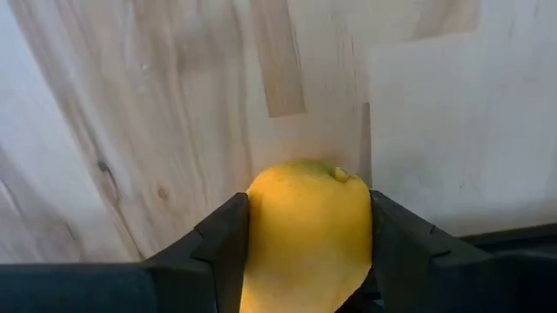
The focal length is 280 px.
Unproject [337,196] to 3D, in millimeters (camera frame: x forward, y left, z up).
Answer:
(94, -19, -13)

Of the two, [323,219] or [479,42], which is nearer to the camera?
[323,219]

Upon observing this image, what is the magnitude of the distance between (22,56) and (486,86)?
196 millimetres

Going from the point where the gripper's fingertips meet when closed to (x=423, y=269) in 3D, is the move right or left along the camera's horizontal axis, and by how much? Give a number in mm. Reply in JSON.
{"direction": "right", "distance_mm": 22}

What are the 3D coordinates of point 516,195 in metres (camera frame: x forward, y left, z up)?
(0.148, -0.125, -0.019)

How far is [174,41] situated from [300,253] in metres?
0.09

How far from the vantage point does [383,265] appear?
0.275 ft

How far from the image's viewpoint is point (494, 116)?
0.13 metres

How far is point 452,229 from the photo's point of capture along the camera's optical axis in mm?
156

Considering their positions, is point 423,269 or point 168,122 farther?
point 168,122

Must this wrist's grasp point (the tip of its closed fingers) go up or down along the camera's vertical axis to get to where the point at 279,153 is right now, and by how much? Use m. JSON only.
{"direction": "up", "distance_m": 0.022}

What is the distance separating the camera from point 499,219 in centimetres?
15.4

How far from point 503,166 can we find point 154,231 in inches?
7.21

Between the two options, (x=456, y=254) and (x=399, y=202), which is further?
(x=399, y=202)

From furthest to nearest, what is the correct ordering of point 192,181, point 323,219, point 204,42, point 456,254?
point 192,181 > point 204,42 > point 323,219 > point 456,254

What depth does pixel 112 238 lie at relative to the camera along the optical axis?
150 mm

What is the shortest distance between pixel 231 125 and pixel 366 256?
77 mm

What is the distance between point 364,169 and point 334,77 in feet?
0.16

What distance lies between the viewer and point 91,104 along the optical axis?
121 millimetres

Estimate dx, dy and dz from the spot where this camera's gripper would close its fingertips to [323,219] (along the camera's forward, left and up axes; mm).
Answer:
(-19, -4, 0)

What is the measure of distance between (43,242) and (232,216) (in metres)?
0.14

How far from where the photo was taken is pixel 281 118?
12.6 centimetres

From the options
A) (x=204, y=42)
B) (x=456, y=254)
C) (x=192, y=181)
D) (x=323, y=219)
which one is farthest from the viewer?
(x=192, y=181)

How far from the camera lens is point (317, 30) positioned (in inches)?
4.41

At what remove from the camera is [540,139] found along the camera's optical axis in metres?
0.14

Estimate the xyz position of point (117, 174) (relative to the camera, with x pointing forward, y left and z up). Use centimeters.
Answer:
(13.5, 7.8, -0.7)

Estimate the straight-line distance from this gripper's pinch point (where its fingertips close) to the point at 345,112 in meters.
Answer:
0.05
